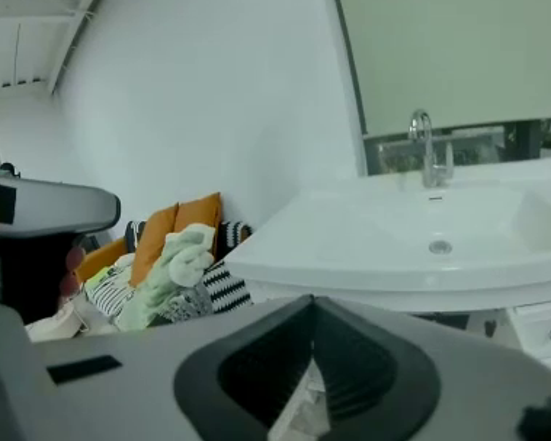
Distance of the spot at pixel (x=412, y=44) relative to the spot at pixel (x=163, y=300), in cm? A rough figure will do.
142 cm
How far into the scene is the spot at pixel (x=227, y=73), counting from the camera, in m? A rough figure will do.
0.85 m
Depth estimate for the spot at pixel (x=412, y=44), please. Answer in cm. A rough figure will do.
56 cm
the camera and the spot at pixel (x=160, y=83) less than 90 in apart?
yes
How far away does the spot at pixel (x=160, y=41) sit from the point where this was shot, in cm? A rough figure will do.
97 cm
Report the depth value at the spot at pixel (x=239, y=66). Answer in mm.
808 mm
